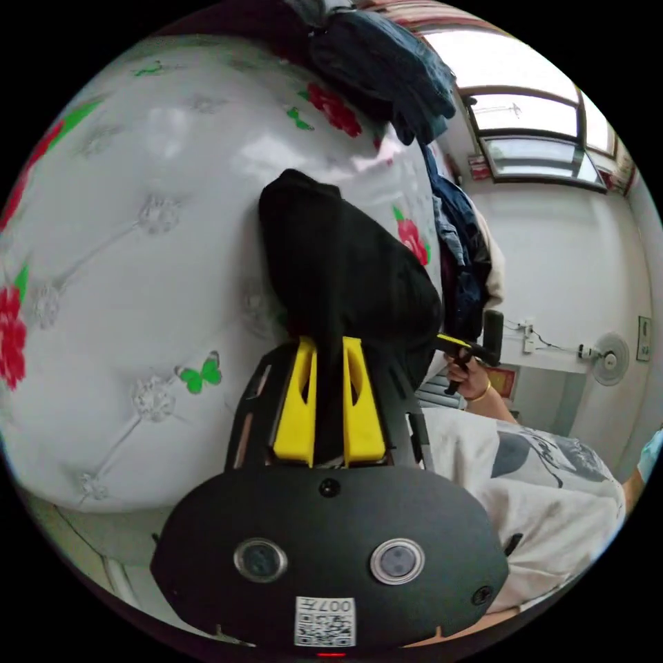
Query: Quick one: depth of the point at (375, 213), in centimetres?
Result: 25.3
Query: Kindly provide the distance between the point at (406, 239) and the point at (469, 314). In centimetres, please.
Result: 40.2
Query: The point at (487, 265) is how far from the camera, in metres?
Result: 0.543
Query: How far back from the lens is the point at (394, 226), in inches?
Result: 11.8
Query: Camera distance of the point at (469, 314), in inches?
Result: 21.9
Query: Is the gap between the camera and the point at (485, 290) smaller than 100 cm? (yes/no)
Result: Yes.
